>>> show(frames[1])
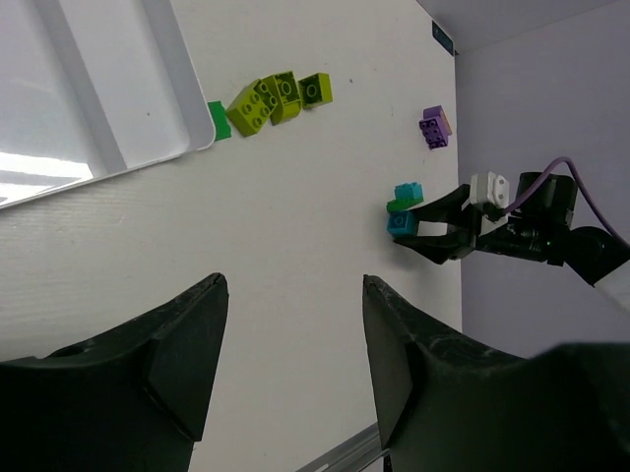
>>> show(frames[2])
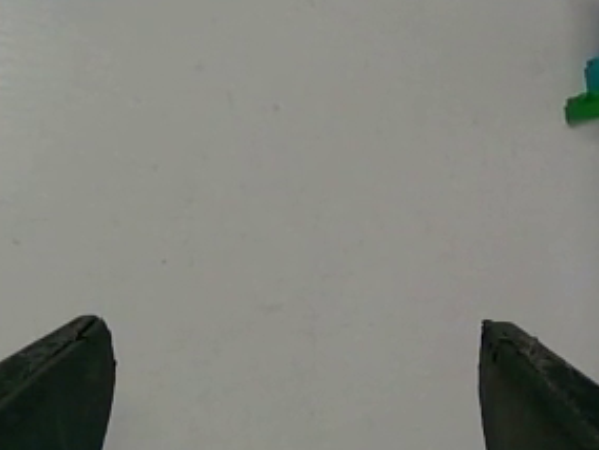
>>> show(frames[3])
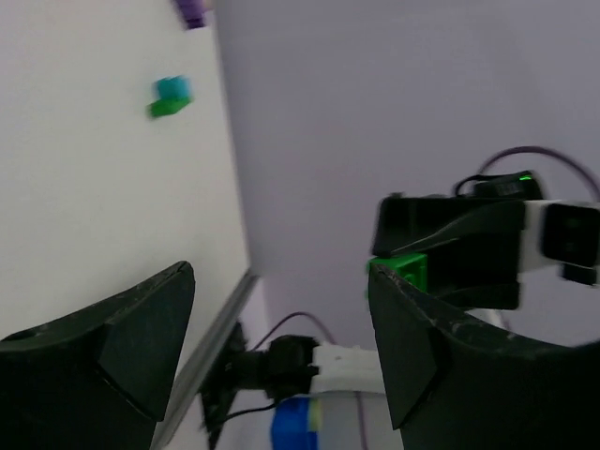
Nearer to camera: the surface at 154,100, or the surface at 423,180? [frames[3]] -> The surface at 154,100
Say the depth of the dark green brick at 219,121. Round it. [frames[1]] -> 33cm
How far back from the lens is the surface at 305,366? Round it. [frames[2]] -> 36cm
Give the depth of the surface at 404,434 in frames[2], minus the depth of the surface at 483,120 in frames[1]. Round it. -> -44cm
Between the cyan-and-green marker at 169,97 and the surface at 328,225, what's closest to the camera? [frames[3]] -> The cyan-and-green marker at 169,97
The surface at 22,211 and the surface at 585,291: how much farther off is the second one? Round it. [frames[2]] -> 25cm
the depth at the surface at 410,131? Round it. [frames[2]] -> 41cm
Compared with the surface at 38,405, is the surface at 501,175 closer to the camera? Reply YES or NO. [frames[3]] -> NO
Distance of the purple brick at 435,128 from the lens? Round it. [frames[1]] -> 68cm
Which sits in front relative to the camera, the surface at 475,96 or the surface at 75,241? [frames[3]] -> The surface at 75,241
